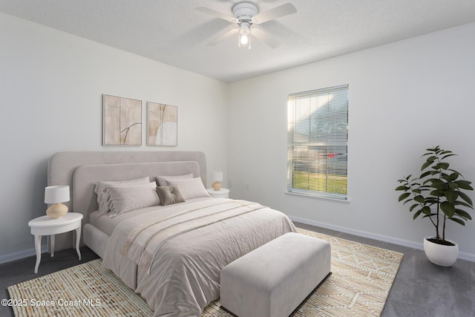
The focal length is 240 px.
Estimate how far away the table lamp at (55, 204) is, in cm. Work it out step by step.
Edge pixels: (57, 185), (57, 218)
True span ≈ 35.5 cm
Span in pixels = 218 − 185 = 33 px
Distance = focal length × true span ÷ span in pixels = 240 × 35.5 ÷ 33 = 258.2 cm
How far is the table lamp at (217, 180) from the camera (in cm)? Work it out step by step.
Edge pixels: (217, 171), (217, 190)
True span ≈ 36.6 cm
Span in pixels = 190 − 171 = 19 px
Distance = focal length × true span ÷ span in pixels = 240 × 36.6 ÷ 19 = 462.3 cm
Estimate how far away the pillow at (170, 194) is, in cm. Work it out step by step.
Edge pixels: (159, 198), (181, 193)
True span ≈ 30.6 cm
Span in pixels = √((181 − 159)² + (198 − 193)²) = 23 px
Distance = focal length × true span ÷ span in pixels = 240 × 30.6 ÷ 23 = 319.3 cm
